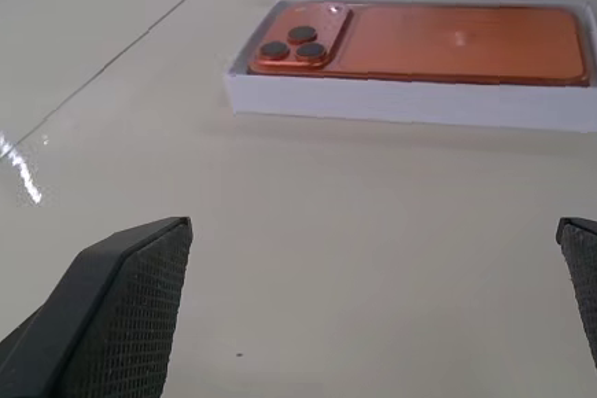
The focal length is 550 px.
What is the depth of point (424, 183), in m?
0.216
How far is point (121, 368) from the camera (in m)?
0.070
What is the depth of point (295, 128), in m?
0.257
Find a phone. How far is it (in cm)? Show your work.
Location: (413, 41)
Edges: (263, 37), (584, 47)
Size in pixels = sqrt((584 - 263)**2 + (47 - 37)**2) = 321 px
Physical size ~ 15.5 cm
Distance from the camera = focal length * physical size / size in pixels = 550 * 15.5 / 321 = 26.6 cm
